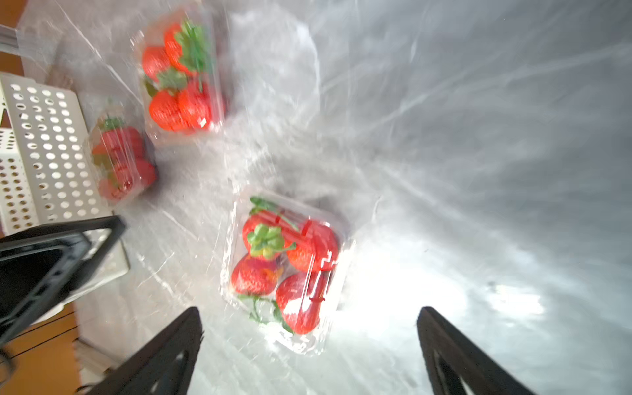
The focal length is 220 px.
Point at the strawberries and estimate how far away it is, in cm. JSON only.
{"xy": [257, 273], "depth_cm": 17.9}
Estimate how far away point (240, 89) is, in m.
0.21
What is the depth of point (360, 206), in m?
0.17
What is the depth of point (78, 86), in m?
0.38
